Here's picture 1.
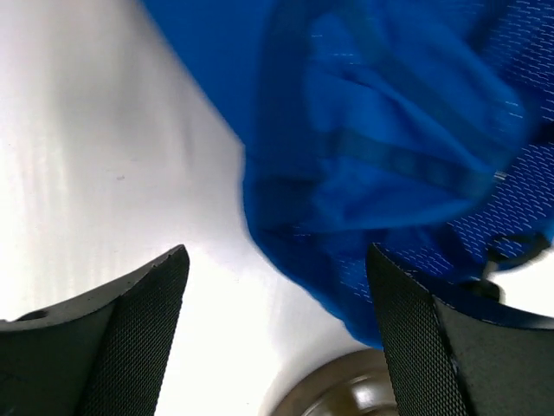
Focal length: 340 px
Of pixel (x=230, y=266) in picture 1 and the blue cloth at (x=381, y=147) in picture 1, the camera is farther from pixel (x=230, y=266) in picture 1.
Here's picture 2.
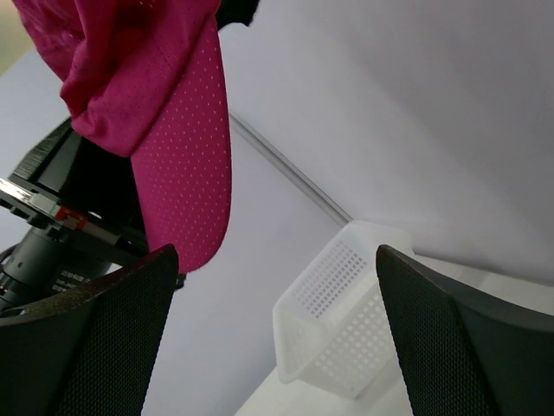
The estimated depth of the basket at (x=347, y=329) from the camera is 42.2 cm.
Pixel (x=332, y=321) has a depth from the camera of 71.8 cm.
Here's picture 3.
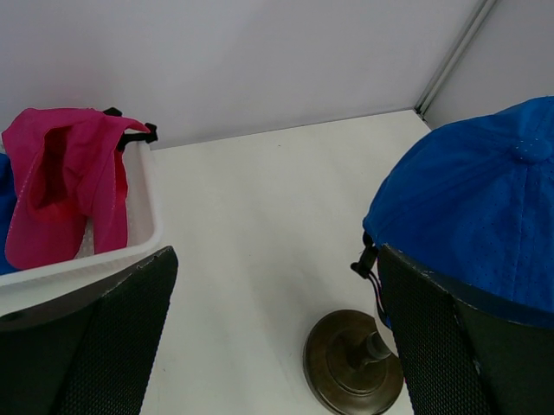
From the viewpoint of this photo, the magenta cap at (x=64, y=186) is 51.0 cm away.
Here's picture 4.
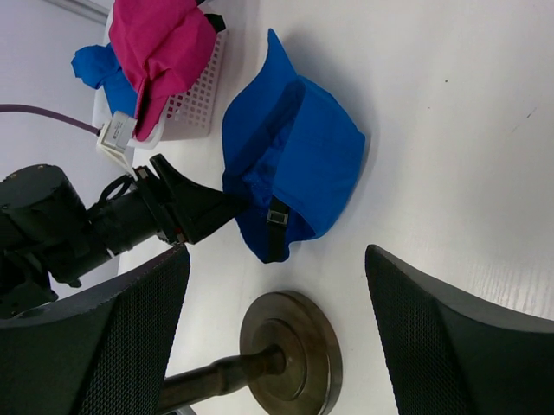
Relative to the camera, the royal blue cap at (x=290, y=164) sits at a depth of 32.7 cm.
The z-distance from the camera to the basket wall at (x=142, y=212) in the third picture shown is 53.8 cm.
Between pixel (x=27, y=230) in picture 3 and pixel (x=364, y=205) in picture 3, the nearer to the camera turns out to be pixel (x=27, y=230) in picture 3.
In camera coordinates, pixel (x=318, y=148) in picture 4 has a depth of 33.1 cm.
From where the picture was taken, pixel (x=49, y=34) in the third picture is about 46.5 cm away.
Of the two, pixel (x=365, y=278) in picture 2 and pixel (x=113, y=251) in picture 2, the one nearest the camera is pixel (x=113, y=251) in picture 2.
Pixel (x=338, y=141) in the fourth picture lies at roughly 33.6 cm from the camera.
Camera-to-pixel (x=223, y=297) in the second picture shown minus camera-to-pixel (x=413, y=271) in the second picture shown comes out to 71.1 cm.
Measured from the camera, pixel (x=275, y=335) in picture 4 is 40.3 cm away.
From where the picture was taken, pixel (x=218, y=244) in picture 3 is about 59.9 cm away.
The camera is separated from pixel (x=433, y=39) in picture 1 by 16.7 cm.
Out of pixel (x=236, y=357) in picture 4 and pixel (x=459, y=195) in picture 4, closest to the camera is pixel (x=459, y=195) in picture 4.
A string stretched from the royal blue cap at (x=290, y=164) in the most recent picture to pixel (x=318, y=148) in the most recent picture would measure 3.2 cm.
